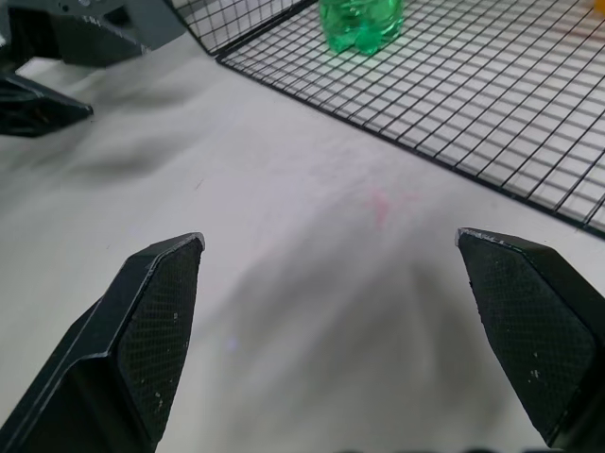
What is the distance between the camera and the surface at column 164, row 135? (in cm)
It's 25.5cm away.
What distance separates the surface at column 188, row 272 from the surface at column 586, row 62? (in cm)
Estimated: 25.7cm.
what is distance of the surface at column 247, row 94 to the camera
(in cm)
Looks like 26.9cm.
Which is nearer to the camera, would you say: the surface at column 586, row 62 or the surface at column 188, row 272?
The surface at column 188, row 272, I think.
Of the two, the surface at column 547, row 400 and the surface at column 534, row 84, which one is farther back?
My answer is the surface at column 534, row 84.
